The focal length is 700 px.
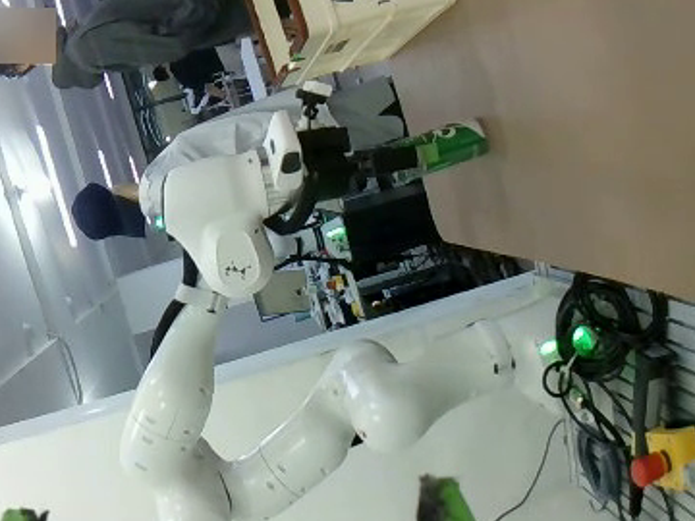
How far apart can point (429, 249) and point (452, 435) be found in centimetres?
190.5

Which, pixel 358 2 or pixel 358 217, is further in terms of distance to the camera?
pixel 358 217

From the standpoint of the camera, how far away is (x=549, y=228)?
80.0 cm

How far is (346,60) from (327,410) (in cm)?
51.7

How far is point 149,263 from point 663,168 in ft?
18.643

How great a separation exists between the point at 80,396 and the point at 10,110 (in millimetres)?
2085

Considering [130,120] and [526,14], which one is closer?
[526,14]

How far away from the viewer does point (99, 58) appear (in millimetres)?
1913

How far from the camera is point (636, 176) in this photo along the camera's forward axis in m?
0.586

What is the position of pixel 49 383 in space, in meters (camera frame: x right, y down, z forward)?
(-1.841, 0.752, 3.976)

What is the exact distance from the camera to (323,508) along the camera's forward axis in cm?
193.9

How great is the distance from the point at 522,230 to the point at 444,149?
0.144 meters

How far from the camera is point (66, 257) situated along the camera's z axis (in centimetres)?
488.7

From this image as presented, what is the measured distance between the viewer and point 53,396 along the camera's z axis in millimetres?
3962

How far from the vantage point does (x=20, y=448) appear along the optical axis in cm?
189.8

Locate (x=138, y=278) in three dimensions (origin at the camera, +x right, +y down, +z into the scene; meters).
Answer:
(-1.731, 0.142, 5.575)

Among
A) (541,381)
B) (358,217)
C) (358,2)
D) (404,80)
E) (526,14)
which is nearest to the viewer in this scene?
(526,14)

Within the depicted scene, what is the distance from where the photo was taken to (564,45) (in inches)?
24.86

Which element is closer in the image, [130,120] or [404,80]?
[404,80]

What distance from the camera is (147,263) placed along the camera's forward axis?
5866 mm

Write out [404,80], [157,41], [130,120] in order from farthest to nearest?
[130,120], [157,41], [404,80]

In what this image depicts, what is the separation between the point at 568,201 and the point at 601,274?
0.086m

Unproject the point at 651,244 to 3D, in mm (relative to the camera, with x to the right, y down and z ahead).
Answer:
(278, -19, 594)
